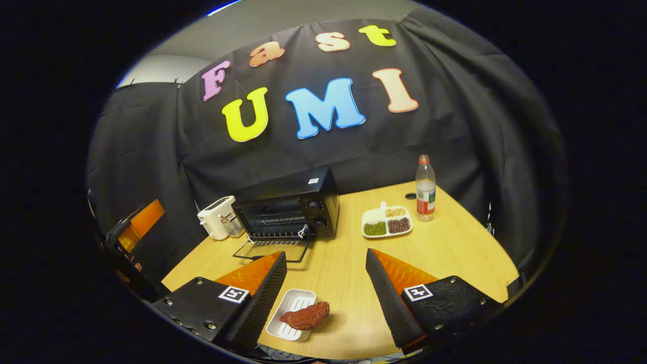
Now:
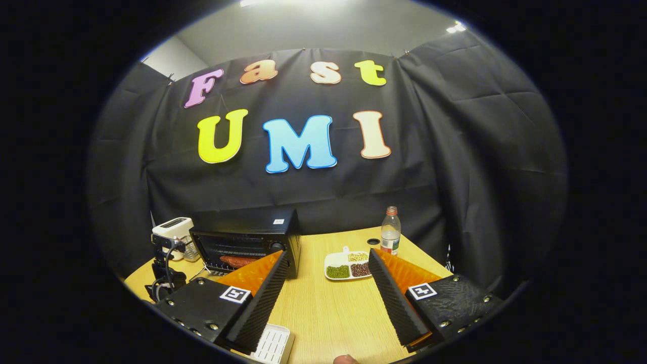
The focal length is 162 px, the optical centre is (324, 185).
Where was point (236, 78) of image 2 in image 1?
[245, 63]
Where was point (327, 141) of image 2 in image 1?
[351, 100]
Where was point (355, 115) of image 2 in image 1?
[374, 74]
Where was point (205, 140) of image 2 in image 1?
[233, 122]
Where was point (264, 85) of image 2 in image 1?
[275, 63]
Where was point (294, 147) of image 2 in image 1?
[320, 111]
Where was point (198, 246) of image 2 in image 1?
[241, 219]
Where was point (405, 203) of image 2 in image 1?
[439, 154]
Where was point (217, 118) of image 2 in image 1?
[239, 101]
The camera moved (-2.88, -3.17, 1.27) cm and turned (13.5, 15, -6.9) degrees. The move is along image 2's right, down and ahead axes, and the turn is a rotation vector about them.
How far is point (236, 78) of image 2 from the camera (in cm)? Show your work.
Same point in image 1: (245, 63)
Lens distortion: too large to triangulate
Estimated depth ≈ 67.3 cm
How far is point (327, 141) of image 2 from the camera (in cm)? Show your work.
Same point in image 1: (351, 100)
Lens distortion: too large to triangulate
Estimated depth ≈ 72.8 cm
